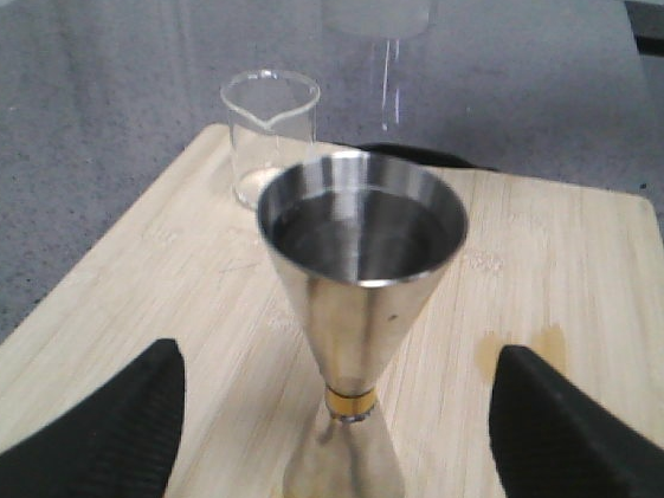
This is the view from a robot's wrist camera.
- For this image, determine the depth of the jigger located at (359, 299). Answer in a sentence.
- The estimated depth of the jigger located at (359, 299) from the camera is 4.7in.
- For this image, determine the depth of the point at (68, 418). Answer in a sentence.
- The estimated depth of the point at (68, 418) from the camera is 3.3in.
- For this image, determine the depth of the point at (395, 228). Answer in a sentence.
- The estimated depth of the point at (395, 228) from the camera is 5.9in.
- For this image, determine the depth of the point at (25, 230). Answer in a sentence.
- The estimated depth of the point at (25, 230) from the camera is 12.9in.
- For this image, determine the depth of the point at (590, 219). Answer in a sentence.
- The estimated depth of the point at (590, 219) from the camera is 12.5in.
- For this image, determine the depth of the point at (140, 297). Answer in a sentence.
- The estimated depth of the point at (140, 297) from the camera is 10.4in.
